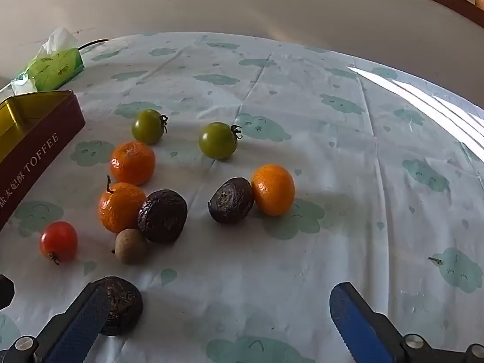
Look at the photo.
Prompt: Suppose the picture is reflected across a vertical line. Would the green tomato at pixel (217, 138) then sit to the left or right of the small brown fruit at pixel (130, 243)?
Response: left

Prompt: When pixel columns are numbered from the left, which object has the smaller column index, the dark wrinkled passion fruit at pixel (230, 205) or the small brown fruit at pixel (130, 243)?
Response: the small brown fruit

